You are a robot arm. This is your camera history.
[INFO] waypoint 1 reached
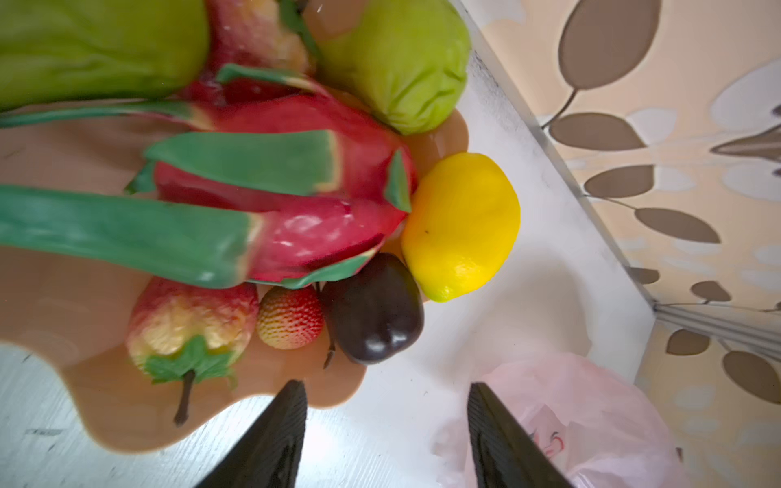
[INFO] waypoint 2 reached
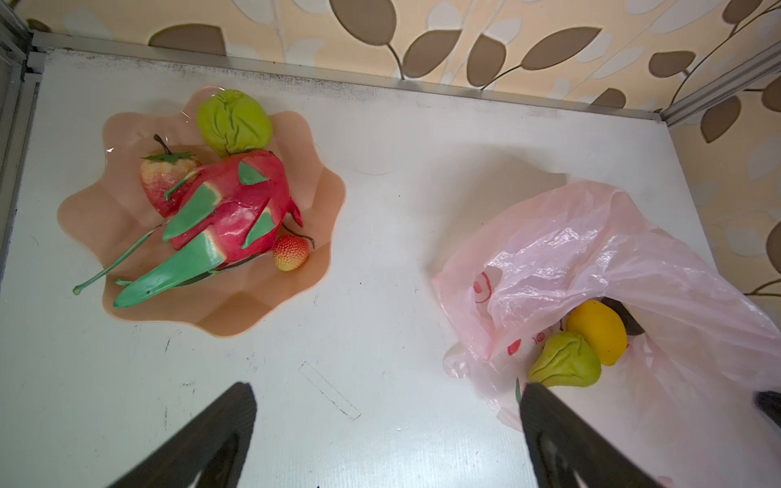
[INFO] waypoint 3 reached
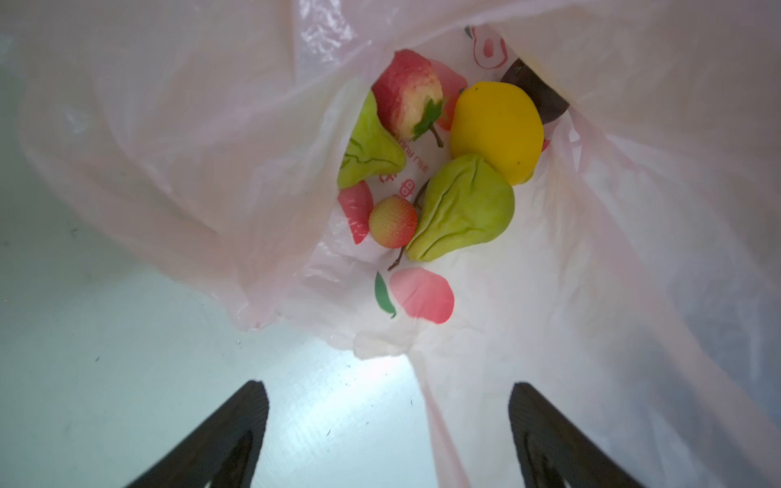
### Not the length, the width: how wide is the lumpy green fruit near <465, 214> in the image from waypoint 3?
~7.2 cm

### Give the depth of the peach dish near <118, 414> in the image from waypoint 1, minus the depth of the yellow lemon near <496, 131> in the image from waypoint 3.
-9.5 cm

